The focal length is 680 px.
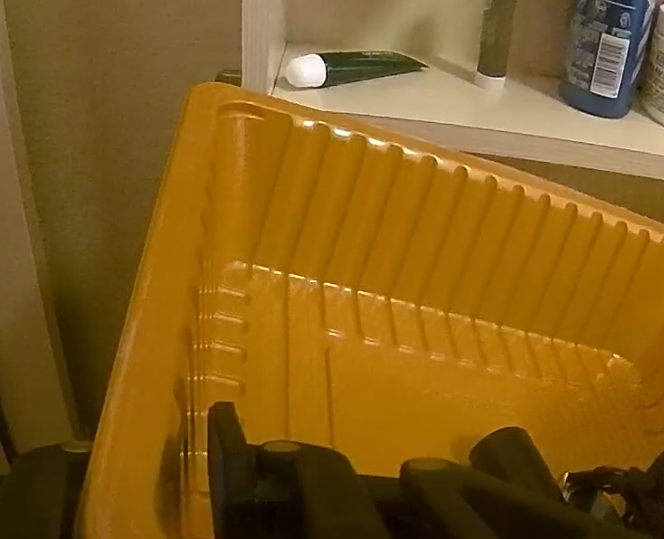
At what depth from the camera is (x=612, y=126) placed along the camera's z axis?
12.28 inches

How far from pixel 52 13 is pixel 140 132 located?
0.092 metres

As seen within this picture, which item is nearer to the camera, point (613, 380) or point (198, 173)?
point (198, 173)

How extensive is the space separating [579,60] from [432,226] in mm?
123

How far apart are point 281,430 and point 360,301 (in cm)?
8.7

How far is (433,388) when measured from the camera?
0.847ft

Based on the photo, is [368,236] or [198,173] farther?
[368,236]

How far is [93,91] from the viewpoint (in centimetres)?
37.6

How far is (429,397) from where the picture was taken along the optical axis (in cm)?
25.2

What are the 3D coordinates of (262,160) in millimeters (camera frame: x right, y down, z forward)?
(-26, -42, 258)

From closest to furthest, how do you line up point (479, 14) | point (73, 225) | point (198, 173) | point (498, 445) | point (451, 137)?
point (198, 173) → point (498, 445) → point (451, 137) → point (479, 14) → point (73, 225)

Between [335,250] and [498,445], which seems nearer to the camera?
[498,445]

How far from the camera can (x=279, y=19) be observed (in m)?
0.316

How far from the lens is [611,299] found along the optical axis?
30.8 centimetres

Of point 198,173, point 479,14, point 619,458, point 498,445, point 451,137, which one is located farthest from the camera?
point 479,14

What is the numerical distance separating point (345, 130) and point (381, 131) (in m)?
0.017

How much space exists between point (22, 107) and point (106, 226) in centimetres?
10.1

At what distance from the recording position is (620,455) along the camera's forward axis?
0.857 feet

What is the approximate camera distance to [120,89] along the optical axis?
14.83 inches

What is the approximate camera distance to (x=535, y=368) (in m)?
0.292

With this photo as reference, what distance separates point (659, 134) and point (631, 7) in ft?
0.215

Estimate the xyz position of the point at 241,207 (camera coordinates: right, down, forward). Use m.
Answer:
(-0.035, -0.024, 0.263)

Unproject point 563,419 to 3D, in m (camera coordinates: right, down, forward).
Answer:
(0.100, 0.062, 0.271)
